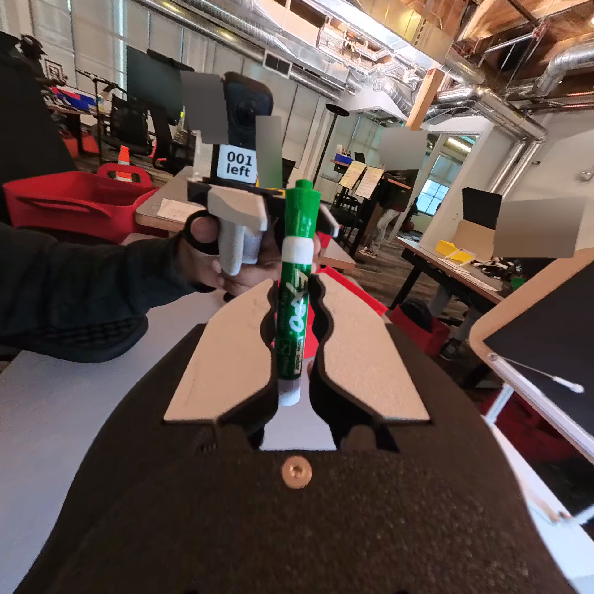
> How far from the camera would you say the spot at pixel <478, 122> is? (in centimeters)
approximately 438.1 centimeters
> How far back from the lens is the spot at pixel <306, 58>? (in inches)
approximately 194.1 inches
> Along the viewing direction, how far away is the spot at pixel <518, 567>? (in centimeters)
approximately 3.9 centimeters
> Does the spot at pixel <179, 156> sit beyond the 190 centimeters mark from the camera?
yes
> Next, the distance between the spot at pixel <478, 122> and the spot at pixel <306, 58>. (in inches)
approximately 136.8 inches
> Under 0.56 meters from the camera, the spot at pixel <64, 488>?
yes
